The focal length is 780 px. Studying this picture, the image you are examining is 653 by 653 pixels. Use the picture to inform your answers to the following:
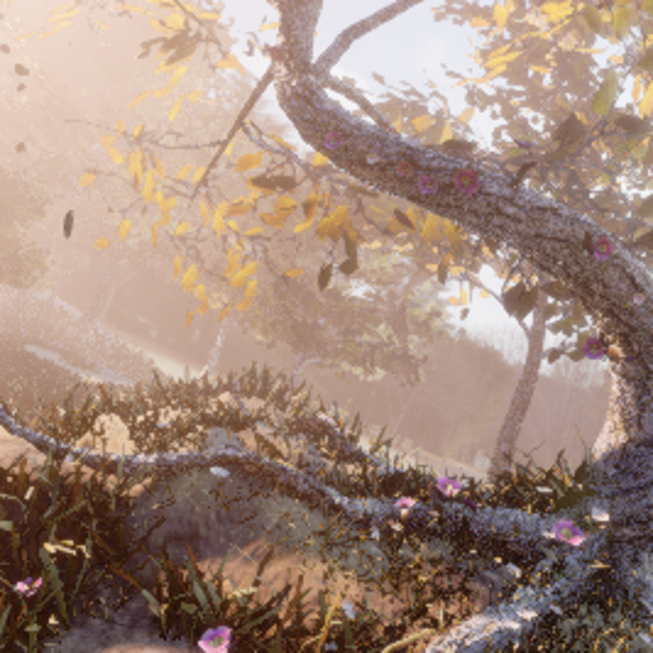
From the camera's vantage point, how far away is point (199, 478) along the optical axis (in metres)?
11.6

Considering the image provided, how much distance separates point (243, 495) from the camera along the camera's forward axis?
1170cm

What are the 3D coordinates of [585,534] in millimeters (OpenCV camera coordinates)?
(3574, 2750, 11875)

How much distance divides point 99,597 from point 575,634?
5.92 metres

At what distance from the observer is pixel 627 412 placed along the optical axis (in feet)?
41.9

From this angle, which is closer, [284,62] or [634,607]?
[634,607]

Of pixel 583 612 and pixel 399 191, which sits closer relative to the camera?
pixel 583 612

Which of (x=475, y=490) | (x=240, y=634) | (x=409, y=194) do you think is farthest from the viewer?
(x=475, y=490)

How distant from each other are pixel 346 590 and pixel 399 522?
1.95 metres

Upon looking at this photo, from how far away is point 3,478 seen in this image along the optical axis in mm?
10510

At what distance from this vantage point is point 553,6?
19.7 meters

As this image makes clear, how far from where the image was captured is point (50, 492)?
10.5m

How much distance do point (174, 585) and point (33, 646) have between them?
1541 millimetres

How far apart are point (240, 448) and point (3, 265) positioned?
31538 mm

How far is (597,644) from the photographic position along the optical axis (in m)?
9.99

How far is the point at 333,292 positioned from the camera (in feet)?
145

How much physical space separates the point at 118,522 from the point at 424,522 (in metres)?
4.39

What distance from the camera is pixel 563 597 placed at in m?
11.2

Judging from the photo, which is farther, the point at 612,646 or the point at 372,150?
the point at 372,150

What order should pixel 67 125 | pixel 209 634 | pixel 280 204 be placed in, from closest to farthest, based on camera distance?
pixel 209 634 → pixel 280 204 → pixel 67 125

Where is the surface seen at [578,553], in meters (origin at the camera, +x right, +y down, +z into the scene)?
(3.43, 2.98, 11.77)

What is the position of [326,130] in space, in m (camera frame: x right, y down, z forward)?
(-0.02, -3.44, 13.16)

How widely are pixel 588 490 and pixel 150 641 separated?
651cm
